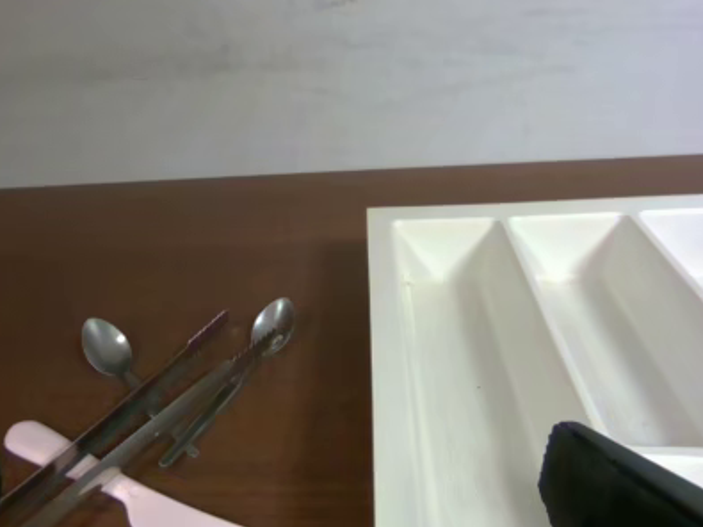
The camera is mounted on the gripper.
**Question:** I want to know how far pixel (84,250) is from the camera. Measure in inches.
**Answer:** About 19.4 in from the camera.

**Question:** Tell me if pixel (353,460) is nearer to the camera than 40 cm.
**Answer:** Yes

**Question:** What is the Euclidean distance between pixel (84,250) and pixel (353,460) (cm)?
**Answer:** Approximately 32.8 cm.

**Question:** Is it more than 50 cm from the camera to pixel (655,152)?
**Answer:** Yes

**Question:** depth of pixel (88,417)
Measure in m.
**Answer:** Estimated at 0.323 m.

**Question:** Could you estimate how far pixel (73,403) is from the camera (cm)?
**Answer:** 33.3 cm.

